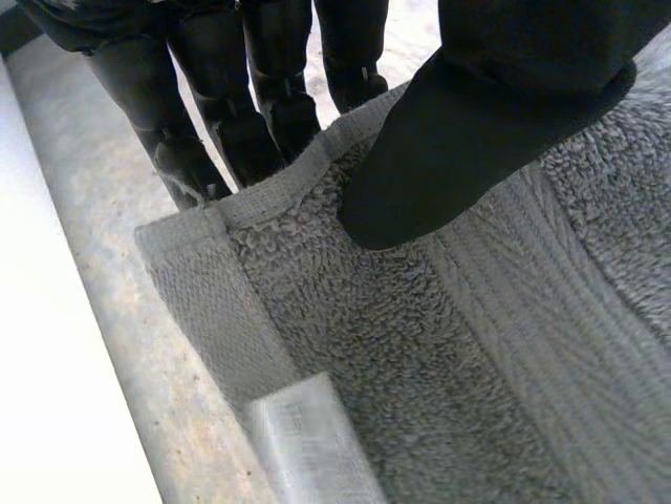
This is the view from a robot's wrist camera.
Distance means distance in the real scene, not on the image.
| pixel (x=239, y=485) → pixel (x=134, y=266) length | 0.382 meters |
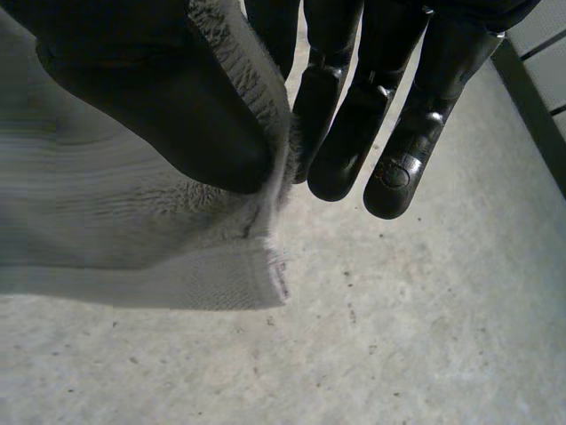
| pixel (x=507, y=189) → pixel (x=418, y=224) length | 0.511 meters |
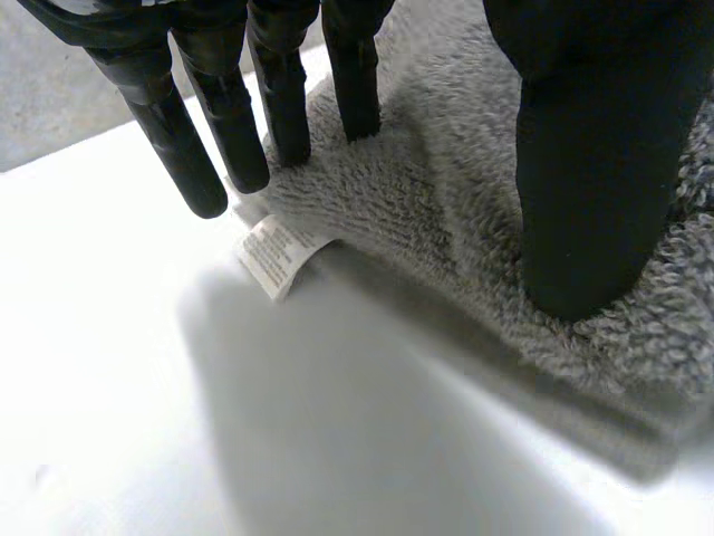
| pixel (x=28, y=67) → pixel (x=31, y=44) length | 0.025 meters |
